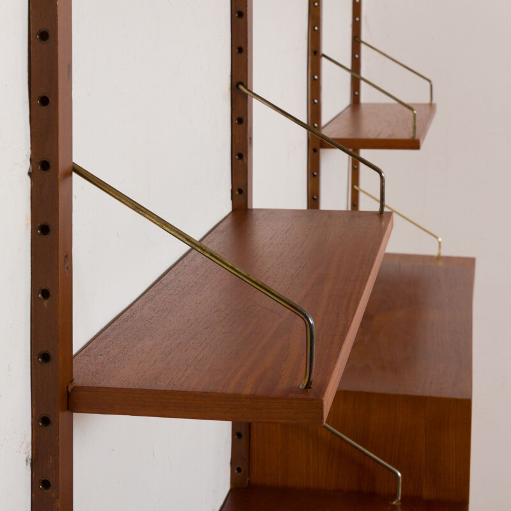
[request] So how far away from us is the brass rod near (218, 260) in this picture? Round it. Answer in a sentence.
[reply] From the viewpoint of this photo, the brass rod near (218, 260) is 4 feet away.
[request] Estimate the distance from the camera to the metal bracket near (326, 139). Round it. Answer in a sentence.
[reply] The metal bracket near (326, 139) lies at roughly 5 feet from the camera.
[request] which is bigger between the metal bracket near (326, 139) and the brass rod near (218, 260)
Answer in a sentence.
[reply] The larger object between the metal bracket near (326, 139) and the brass rod near (218, 260) turns out to be the brass rod.
